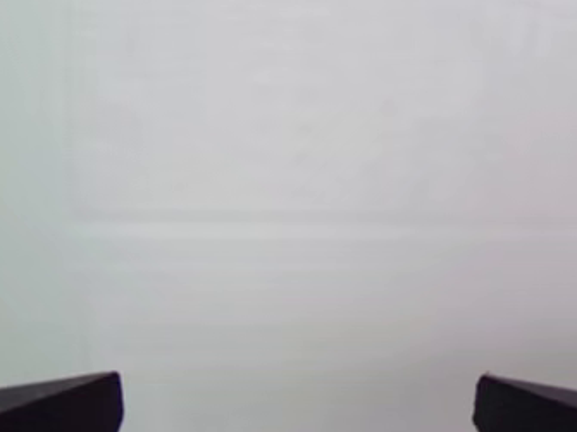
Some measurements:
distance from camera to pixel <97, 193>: 0.402 m
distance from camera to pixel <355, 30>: 0.387 m
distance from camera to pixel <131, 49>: 0.367 m
